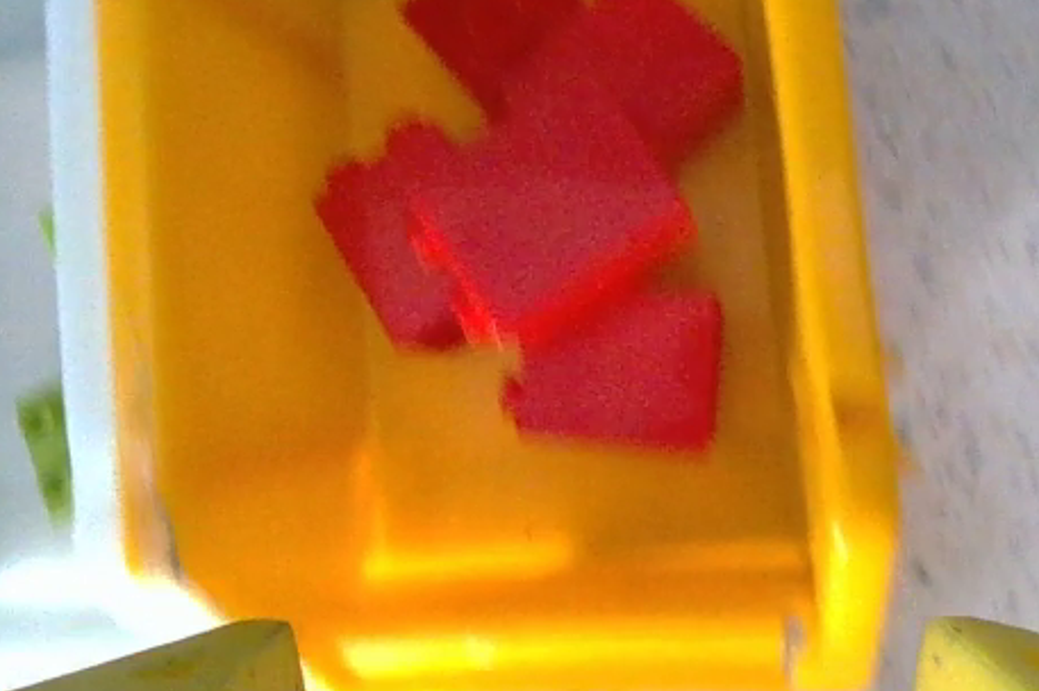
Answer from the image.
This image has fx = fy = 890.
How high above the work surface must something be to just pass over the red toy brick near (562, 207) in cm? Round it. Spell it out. seven centimetres
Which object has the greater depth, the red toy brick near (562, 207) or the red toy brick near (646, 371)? the red toy brick near (646, 371)
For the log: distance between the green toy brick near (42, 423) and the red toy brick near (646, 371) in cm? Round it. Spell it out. fifteen centimetres
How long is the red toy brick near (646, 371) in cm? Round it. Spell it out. four centimetres
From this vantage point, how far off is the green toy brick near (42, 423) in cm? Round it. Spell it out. twenty-one centimetres
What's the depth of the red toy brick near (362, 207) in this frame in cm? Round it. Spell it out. nineteen centimetres
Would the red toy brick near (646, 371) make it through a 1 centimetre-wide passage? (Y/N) N
